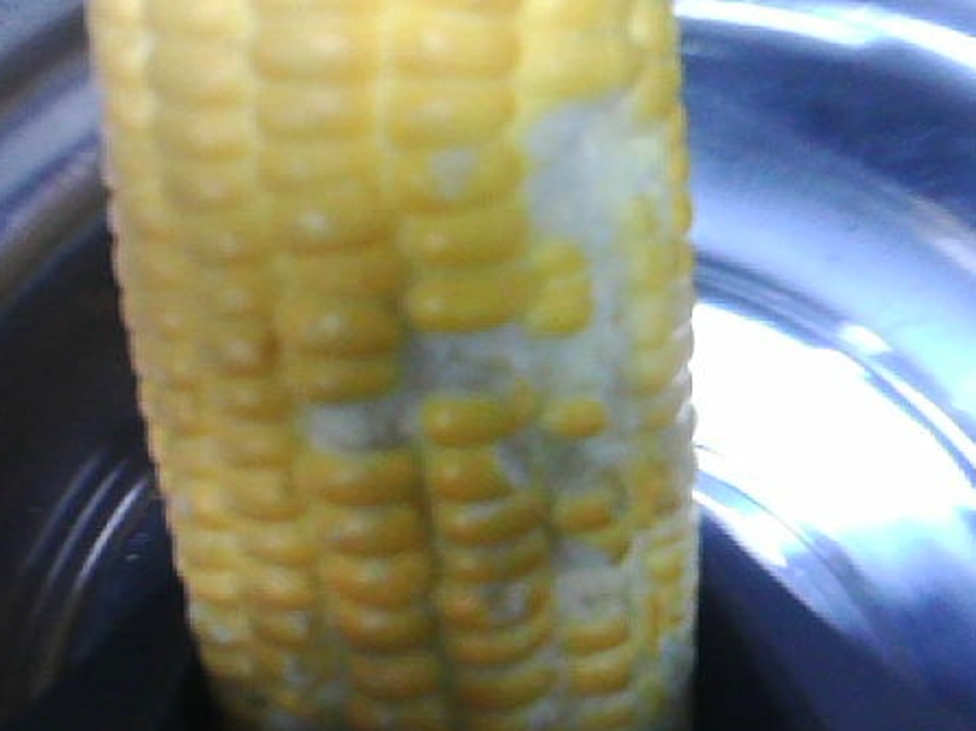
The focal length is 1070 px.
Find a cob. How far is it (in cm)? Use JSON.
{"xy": [385, 62], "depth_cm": 7.3}
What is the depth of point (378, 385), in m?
0.073
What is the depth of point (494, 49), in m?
0.073
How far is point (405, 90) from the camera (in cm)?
7.3
